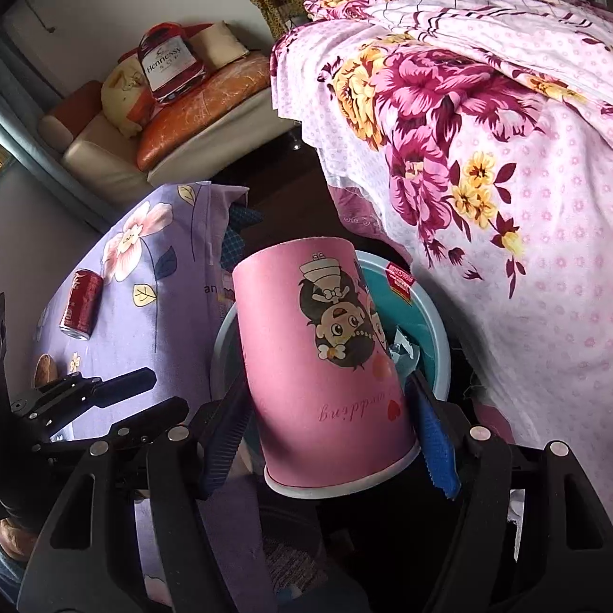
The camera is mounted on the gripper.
Tell me the width of the pink paper cup in the real world. I need it in cm. roughly 5 cm
Is the red sticker seen at (399, 279) or is the pink paper cup the farther one from the camera? the red sticker
